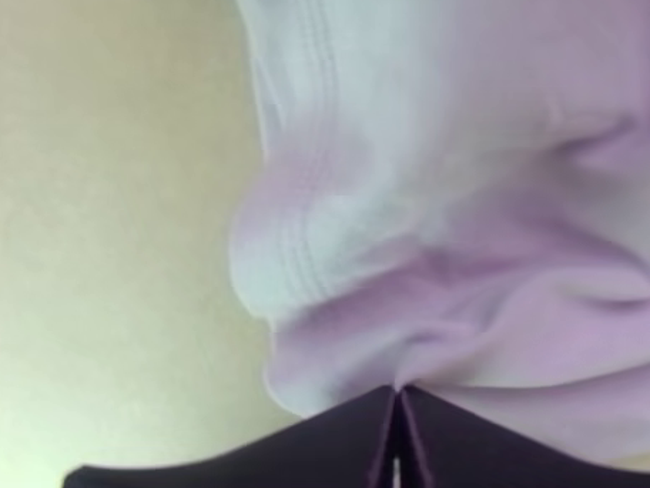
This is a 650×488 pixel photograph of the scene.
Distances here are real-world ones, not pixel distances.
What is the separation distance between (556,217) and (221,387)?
109mm

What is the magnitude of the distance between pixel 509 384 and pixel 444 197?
6.5 centimetres

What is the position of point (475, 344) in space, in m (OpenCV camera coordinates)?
(0.038, 0.026, 0.120)

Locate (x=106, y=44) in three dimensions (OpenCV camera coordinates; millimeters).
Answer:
(-55, -48, 105)

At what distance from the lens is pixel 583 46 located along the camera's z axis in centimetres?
9.5

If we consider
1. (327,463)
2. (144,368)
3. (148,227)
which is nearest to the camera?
(327,463)

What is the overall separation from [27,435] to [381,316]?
159 mm

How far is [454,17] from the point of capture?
0.094 m

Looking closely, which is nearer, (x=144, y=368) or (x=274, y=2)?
(x=274, y=2)

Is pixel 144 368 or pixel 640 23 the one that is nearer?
pixel 640 23

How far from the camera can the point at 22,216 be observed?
12.5 centimetres

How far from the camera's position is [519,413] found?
142mm

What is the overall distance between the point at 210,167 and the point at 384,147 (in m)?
0.043

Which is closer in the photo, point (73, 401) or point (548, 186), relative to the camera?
point (548, 186)

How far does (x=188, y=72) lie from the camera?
0.107 m

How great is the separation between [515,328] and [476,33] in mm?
76

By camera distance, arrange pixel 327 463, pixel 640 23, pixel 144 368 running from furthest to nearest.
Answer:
1. pixel 144 368
2. pixel 640 23
3. pixel 327 463

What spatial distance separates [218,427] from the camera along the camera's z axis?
0.154 m

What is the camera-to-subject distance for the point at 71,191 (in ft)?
0.398

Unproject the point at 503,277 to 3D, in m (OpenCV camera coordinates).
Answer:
(0.045, 0.008, 0.118)

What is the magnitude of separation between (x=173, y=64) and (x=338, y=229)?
55 millimetres

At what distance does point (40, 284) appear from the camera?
134 millimetres

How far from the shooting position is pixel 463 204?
4.32 inches
